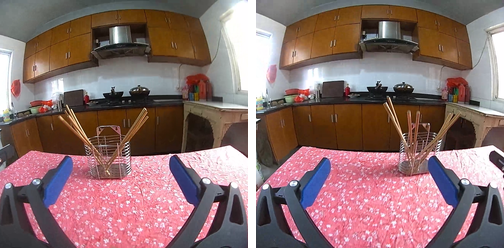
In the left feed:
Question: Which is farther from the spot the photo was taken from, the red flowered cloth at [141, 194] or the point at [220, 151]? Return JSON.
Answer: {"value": "point at [220, 151]"}

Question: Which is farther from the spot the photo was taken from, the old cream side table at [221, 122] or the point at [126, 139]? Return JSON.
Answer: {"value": "old cream side table at [221, 122]"}

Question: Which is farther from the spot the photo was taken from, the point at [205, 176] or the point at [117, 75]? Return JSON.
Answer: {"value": "point at [117, 75]"}

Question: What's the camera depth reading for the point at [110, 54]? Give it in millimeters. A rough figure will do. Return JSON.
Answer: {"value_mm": 1625}

